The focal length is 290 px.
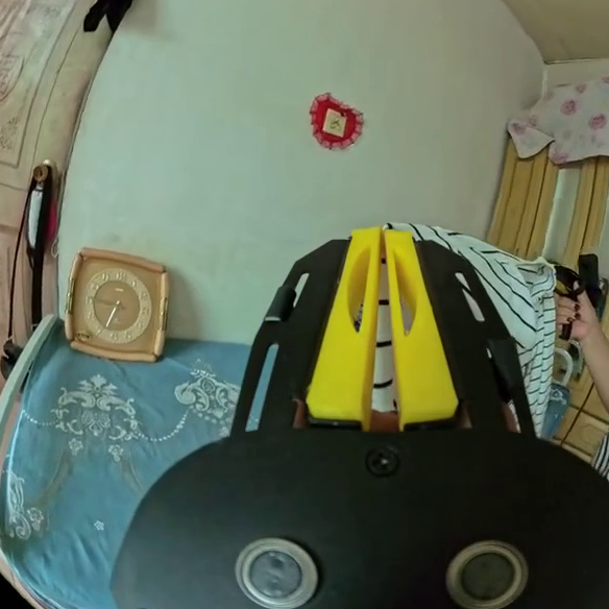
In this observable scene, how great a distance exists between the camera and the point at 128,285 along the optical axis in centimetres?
129.2

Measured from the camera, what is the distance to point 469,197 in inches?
82.31

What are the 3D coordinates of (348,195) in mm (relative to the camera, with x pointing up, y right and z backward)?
(640, 248, -1636)

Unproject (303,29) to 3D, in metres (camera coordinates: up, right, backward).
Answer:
(1.419, -0.105, -1.117)

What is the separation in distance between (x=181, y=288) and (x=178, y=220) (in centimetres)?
33.4

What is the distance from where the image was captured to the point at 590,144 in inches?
50.13

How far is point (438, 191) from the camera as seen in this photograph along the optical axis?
1.909 metres

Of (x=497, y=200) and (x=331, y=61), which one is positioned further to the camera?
(x=497, y=200)

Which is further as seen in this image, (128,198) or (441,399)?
(128,198)

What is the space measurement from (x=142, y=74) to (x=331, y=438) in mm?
1588

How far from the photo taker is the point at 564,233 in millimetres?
1684

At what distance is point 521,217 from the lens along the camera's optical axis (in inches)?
78.18

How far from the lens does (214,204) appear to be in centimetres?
137.6

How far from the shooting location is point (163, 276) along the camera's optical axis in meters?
1.335

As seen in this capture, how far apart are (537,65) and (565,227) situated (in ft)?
7.314

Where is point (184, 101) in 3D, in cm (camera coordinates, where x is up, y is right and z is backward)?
(87.9, -62.4, -111.8)

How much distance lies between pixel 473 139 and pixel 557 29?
1.921 meters

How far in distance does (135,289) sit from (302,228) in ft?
3.036

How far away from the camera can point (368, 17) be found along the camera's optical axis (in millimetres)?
1169

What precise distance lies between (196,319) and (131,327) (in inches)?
13.92
